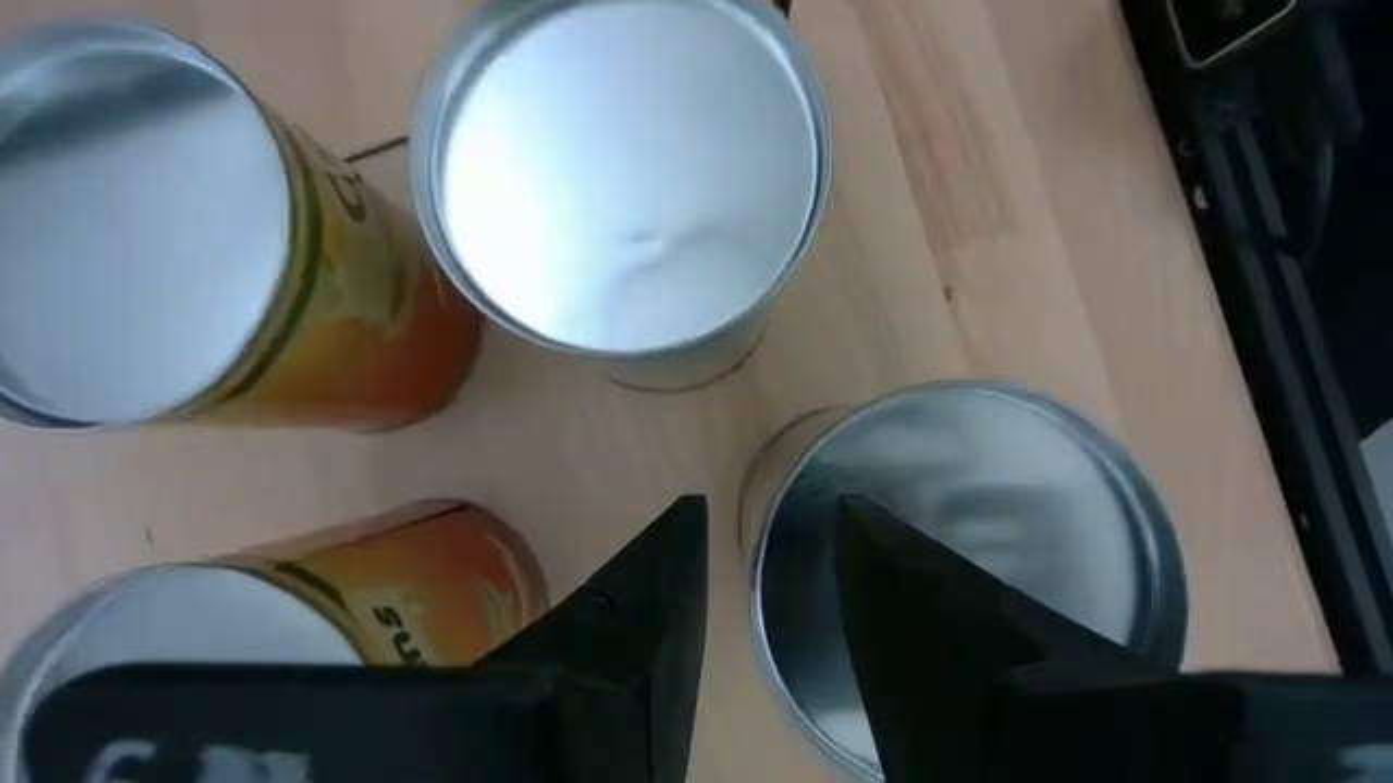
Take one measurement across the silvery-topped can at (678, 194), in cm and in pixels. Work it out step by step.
True span ≈ 6.7 cm
Edges: (414, 194), (826, 194)
Span in the image = 826 - 414 = 412 px
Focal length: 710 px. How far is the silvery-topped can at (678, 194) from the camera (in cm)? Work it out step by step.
Depth = focal length × true span / span in the image = 710 × 6.7 / 412 = 11.5 cm
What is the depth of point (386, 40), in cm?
26.1
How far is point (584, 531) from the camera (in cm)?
25.0
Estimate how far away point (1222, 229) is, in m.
0.252
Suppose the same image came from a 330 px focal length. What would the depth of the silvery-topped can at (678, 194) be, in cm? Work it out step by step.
Depth = focal length × true span / span in the image = 330 × 6.7 / 412 = 5.4 cm
